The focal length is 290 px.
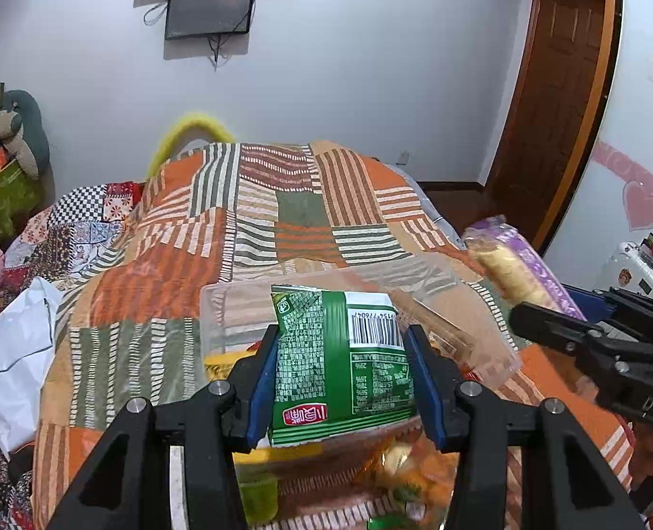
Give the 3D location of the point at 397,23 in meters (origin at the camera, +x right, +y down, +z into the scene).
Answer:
(0.364, -1.343, 1.180)

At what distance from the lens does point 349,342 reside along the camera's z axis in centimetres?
9.8

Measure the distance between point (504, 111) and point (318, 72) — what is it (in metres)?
1.500

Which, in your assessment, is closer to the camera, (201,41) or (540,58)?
(201,41)

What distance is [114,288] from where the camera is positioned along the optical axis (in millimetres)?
298

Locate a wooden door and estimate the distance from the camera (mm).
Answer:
(556, 93), 1243 mm

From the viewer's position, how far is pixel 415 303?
28.8 centimetres

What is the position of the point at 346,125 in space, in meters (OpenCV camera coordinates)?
(0.107, -0.806, 1.560)

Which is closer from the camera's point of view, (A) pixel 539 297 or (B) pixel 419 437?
(A) pixel 539 297

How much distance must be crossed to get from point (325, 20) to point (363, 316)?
159.0 centimetres

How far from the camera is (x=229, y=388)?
0.079m

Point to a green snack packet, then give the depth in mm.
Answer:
[342, 360], 96 mm

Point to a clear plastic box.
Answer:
[490, 331]

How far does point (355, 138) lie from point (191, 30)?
44.39 inches

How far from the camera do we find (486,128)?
1.862 m

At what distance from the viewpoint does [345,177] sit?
2.287ft

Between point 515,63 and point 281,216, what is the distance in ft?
7.338

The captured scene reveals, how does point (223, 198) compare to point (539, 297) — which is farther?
point (223, 198)

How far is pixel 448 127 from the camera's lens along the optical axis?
1.774 metres

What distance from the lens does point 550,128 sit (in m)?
1.389
